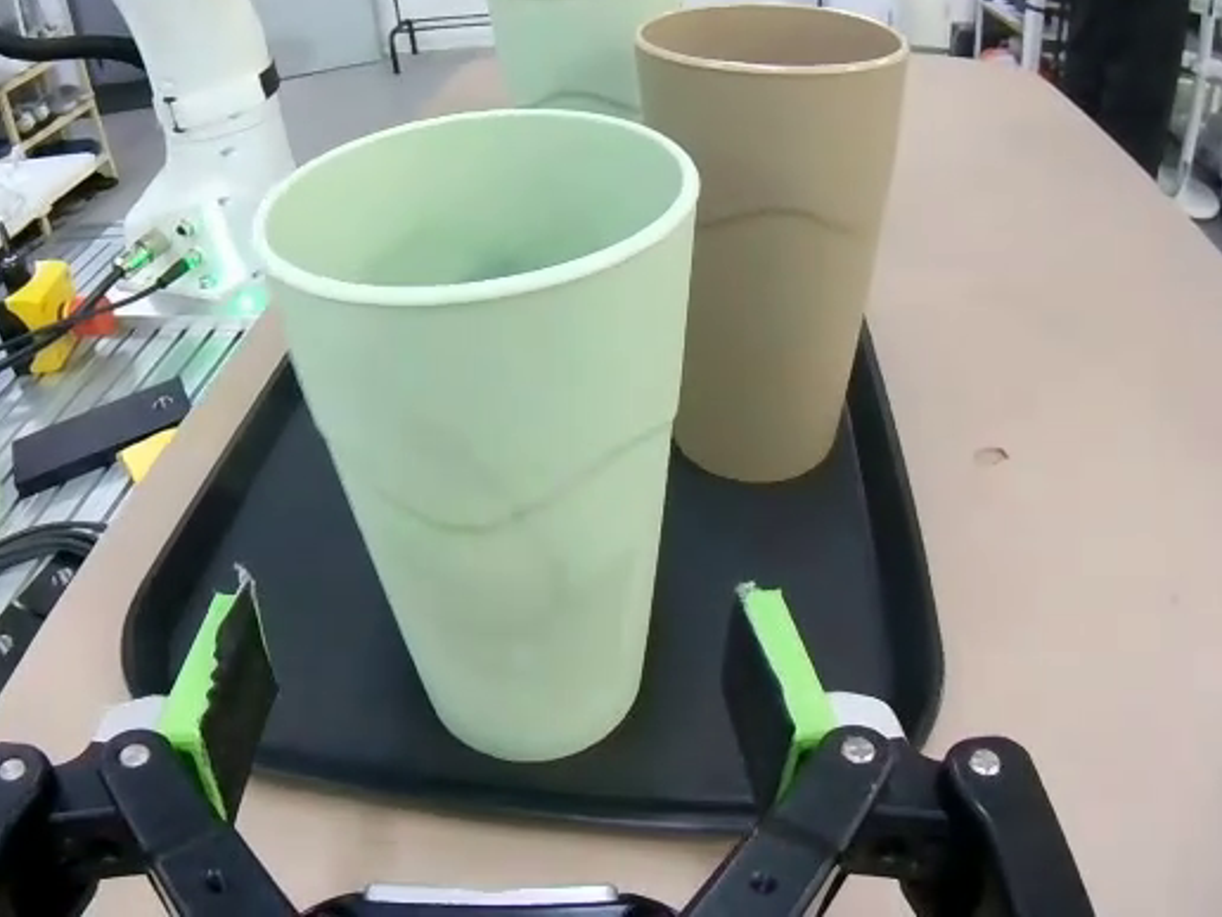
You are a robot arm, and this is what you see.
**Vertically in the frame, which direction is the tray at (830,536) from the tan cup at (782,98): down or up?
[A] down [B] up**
A

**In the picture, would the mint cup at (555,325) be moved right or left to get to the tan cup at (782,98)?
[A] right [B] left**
A

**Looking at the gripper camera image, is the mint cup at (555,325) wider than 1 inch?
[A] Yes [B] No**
A

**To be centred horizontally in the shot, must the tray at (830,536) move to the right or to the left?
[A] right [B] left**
B

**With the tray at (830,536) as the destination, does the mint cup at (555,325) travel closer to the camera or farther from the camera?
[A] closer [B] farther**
B

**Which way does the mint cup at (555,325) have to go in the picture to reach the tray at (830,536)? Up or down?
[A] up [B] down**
B

